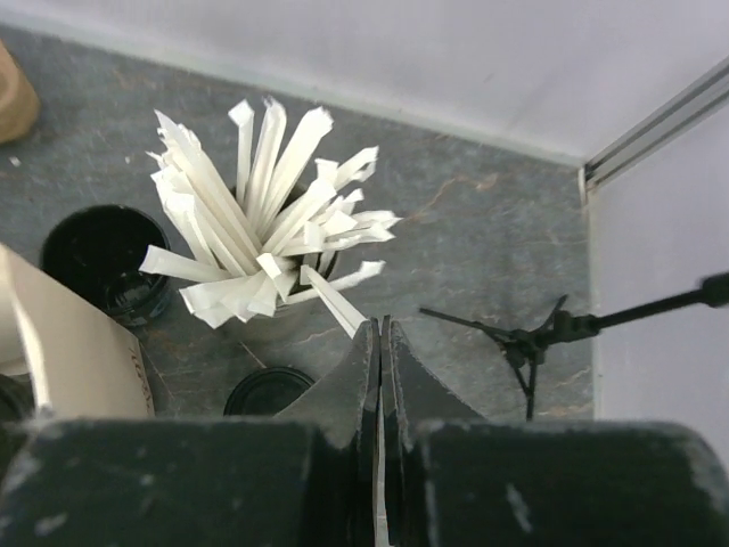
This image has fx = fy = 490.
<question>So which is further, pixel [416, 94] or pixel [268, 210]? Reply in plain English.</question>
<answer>Ranking pixel [416, 94] and pixel [268, 210] by depth, the farther comes out as pixel [416, 94].</answer>
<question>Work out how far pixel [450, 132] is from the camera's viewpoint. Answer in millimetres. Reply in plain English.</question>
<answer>The camera is separated from pixel [450, 132] by 617 millimetres.</answer>
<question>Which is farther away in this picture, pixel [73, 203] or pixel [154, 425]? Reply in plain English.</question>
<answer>Between pixel [73, 203] and pixel [154, 425], the greater distance from the camera belongs to pixel [73, 203].</answer>
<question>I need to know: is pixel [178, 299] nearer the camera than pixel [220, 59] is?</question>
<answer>Yes</answer>
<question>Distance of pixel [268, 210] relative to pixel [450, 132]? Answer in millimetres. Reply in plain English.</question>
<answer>The distance of pixel [450, 132] from pixel [268, 210] is about 327 millimetres.</answer>
